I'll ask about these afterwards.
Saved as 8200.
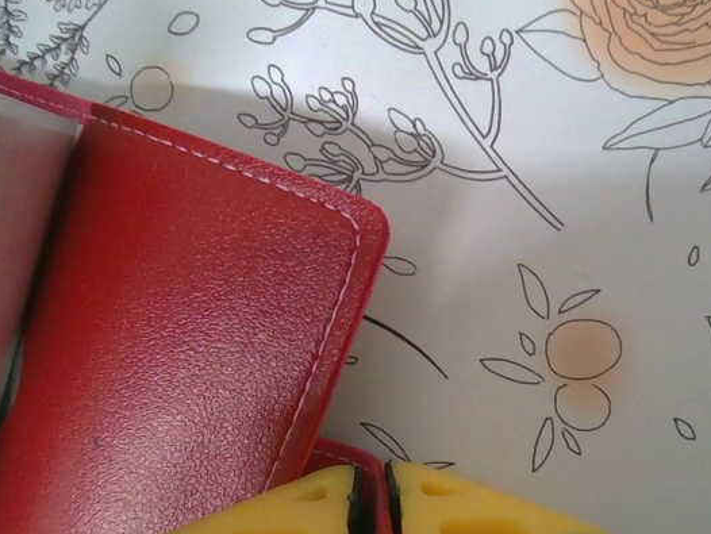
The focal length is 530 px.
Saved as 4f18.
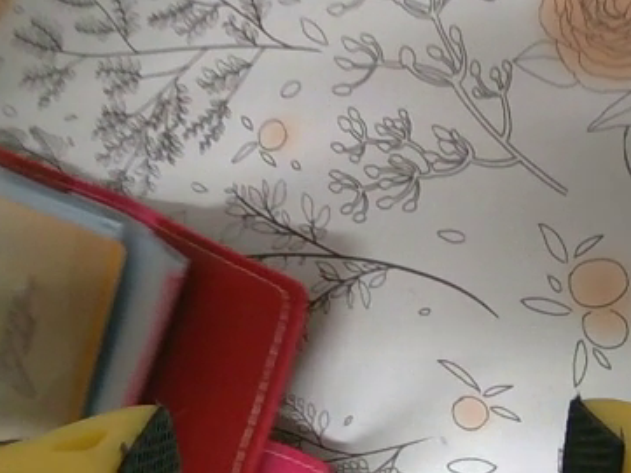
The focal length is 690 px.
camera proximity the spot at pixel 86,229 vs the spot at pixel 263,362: the spot at pixel 263,362
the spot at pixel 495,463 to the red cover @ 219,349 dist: 2.8 inches
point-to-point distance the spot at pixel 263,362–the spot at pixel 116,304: 1.9 inches
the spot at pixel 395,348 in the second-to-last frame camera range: 3.8 inches
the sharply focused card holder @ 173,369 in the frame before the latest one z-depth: 3.8 inches
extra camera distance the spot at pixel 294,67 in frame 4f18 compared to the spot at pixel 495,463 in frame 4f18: 1.2 inches
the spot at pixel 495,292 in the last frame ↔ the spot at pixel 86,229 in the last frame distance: 4.5 inches
